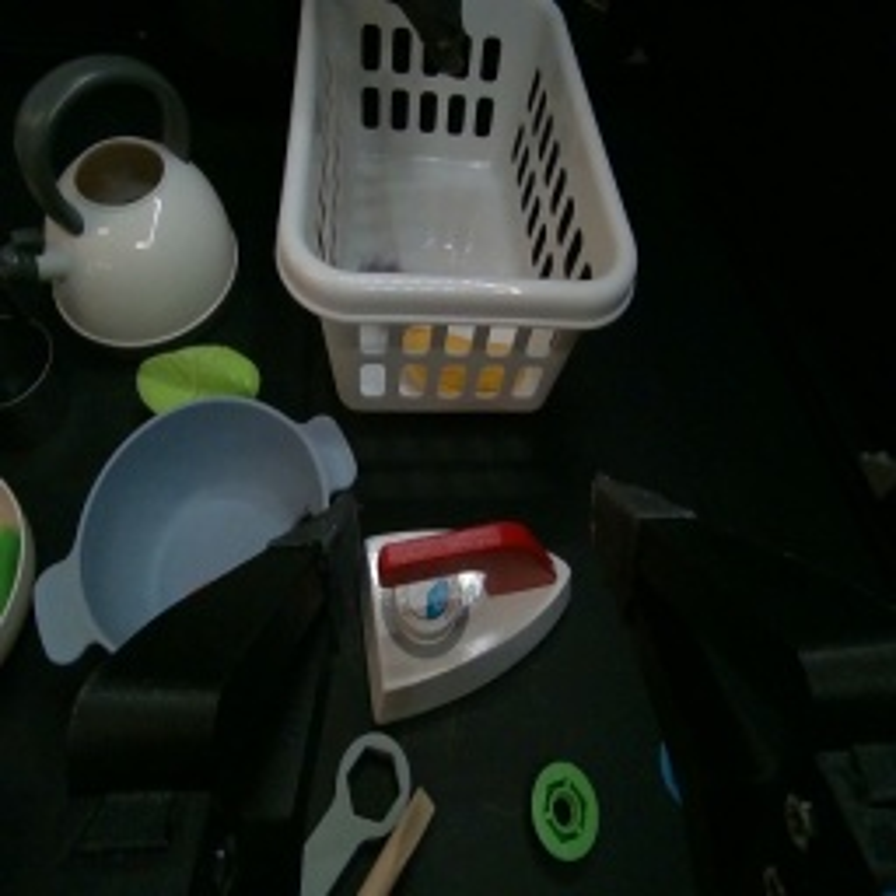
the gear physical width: 3.3 centimeters
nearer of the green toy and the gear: the gear
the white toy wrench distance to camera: 25.0 centimeters
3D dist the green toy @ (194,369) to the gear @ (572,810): 28.3 centimeters
